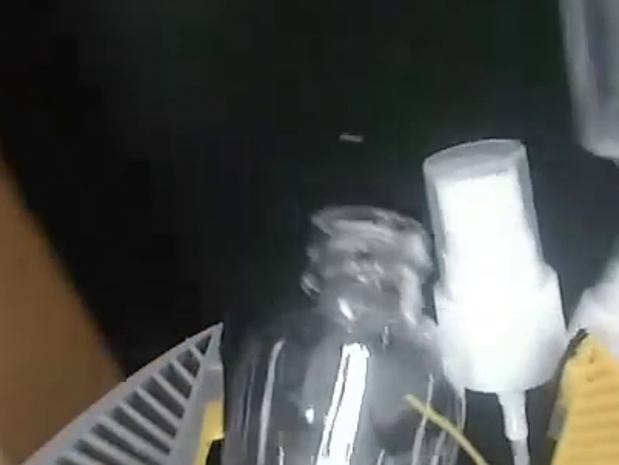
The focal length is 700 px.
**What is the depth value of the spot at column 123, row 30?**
Looks like 133 mm.

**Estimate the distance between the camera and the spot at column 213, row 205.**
About 144 mm.

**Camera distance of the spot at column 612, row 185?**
Roughly 138 mm.

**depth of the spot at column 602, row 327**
Roughly 143 mm from the viewpoint.

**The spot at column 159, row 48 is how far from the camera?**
Maybe 134 mm.

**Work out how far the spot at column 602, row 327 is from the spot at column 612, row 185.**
~29 mm

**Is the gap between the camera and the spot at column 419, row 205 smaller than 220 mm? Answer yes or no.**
Yes.

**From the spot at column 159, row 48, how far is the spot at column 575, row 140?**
About 81 mm.

